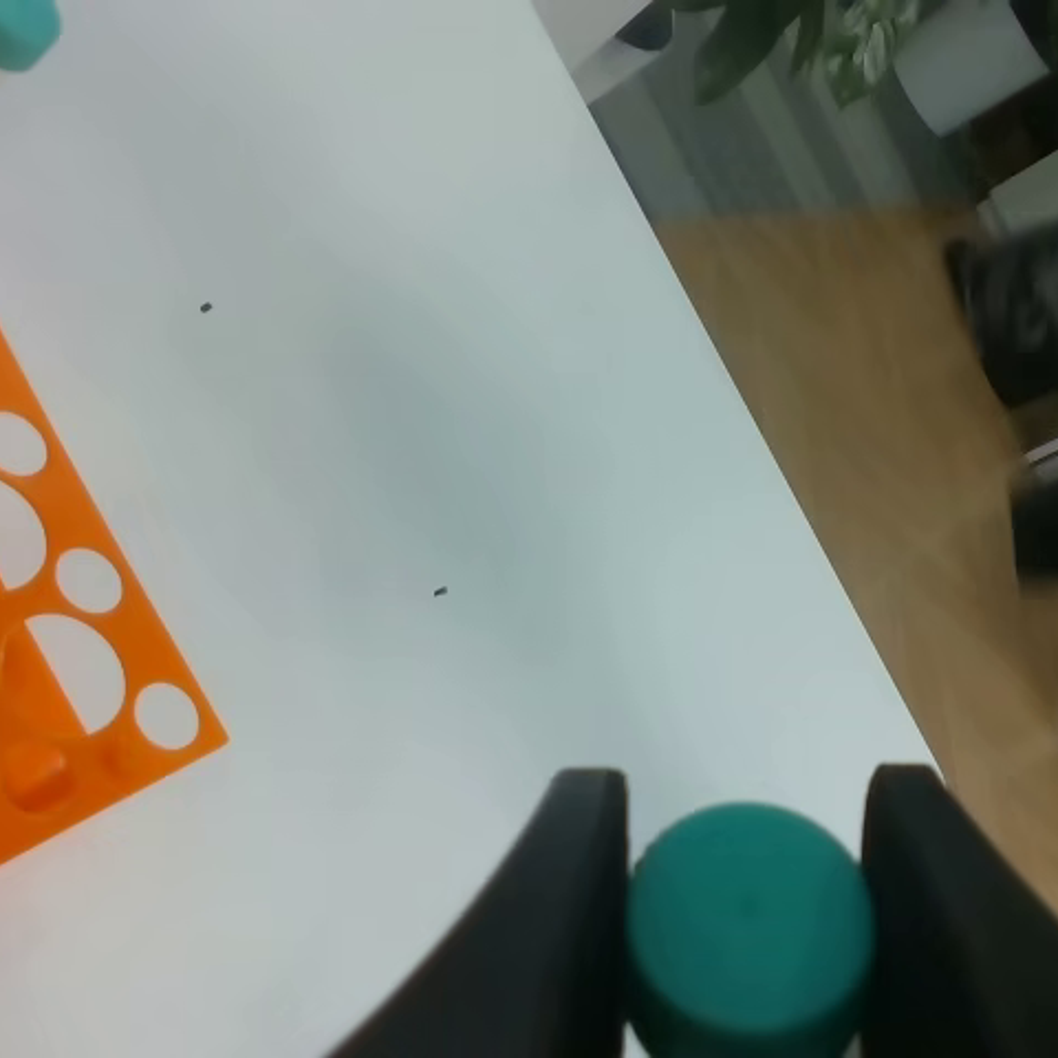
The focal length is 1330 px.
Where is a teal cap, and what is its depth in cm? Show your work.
Pixel: (750, 929)
Edge pixels: (627, 930), (871, 930)
Apparent size = 871 − 627 = 244 px
Physical size ≈ 1.9 cm
Distance = focal length × physical size ÷ apparent size = 1330 × 1.9 ÷ 244 = 10.4 cm
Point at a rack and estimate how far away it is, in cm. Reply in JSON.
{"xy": [78, 664], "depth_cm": 33.9}
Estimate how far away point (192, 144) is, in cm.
45.5
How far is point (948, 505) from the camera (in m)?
2.546
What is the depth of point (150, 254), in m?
0.418
